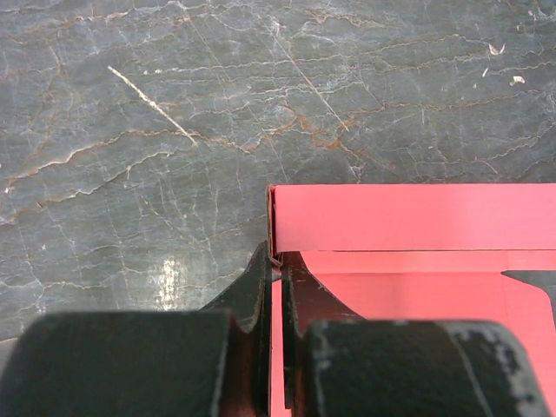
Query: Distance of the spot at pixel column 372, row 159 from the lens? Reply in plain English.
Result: The spot at pixel column 372, row 159 has a depth from the camera of 7.9 inches.
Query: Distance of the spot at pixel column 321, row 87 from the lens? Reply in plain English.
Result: The spot at pixel column 321, row 87 has a depth from the camera of 8.1 inches.
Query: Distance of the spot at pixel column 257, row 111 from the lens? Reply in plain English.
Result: The spot at pixel column 257, row 111 has a depth from the camera of 7.9 inches.
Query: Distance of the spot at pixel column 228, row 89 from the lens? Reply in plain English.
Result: The spot at pixel column 228, row 89 has a depth from the camera of 7.9 inches.
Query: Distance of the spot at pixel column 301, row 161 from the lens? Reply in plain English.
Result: The spot at pixel column 301, row 161 has a depth from the camera of 7.8 inches.
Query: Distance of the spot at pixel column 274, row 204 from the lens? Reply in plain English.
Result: The spot at pixel column 274, row 204 has a depth from the camera of 4.5 inches.
